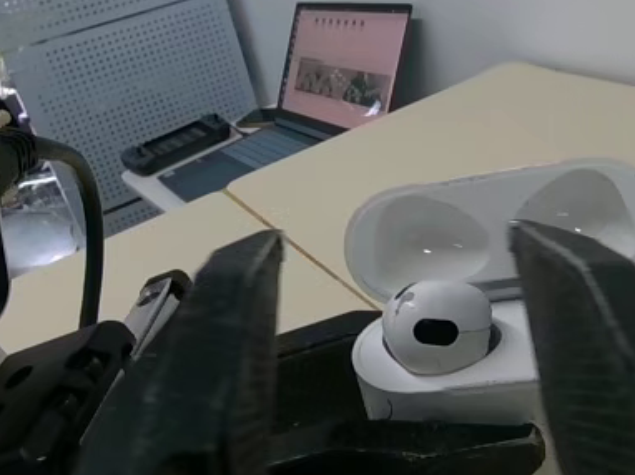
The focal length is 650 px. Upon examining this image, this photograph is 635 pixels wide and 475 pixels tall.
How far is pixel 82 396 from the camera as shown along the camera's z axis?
5.07 inches

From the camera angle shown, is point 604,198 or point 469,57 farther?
point 469,57

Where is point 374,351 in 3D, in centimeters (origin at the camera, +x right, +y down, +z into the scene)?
(1.0, 2.0, 11.6)

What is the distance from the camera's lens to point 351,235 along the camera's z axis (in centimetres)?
12.0

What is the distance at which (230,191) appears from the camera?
2.180 ft

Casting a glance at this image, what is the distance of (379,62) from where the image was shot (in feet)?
3.091

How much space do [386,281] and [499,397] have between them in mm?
29

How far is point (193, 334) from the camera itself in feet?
0.237

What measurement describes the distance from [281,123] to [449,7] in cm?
36.5

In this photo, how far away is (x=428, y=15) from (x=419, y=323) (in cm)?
85.2

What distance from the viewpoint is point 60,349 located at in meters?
0.140

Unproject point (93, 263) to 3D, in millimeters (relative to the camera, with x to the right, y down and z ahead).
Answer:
(-64, 7, 190)

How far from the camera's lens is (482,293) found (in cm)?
11.6

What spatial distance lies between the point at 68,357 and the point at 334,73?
0.929 metres

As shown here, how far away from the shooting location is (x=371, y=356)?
0.379 ft

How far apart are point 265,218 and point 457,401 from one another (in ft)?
1.632

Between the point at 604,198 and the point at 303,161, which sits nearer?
the point at 604,198

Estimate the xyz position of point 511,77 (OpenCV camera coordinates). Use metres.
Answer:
(0.225, -0.186, 0.729)

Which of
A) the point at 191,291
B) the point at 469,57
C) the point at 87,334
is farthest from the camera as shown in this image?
the point at 469,57

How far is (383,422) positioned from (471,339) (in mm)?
20

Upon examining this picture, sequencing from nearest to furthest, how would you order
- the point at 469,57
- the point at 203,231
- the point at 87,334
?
the point at 87,334 < the point at 203,231 < the point at 469,57

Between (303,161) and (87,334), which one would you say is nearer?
(87,334)

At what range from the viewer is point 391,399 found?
0.355 feet
